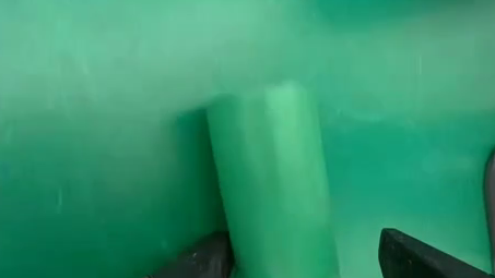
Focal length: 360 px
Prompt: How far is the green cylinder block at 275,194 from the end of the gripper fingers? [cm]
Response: Approximately 2.6 centimetres.

